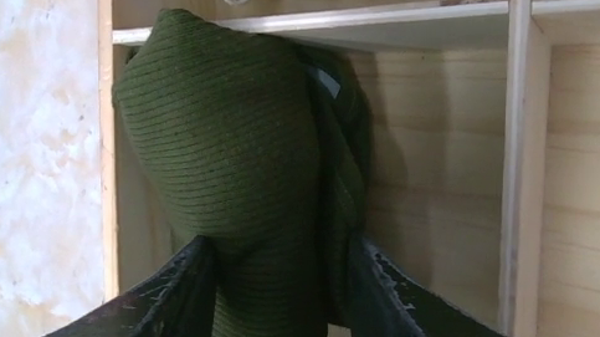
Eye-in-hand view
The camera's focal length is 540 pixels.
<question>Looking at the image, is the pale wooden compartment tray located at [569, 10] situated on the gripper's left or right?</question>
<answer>right</answer>
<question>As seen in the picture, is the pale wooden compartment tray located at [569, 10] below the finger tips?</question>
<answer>no</answer>
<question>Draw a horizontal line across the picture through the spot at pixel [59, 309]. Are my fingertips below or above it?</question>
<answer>above</answer>
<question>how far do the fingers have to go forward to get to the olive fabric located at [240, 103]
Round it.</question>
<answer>about 1 cm</answer>
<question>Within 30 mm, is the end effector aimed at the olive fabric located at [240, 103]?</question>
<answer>no</answer>
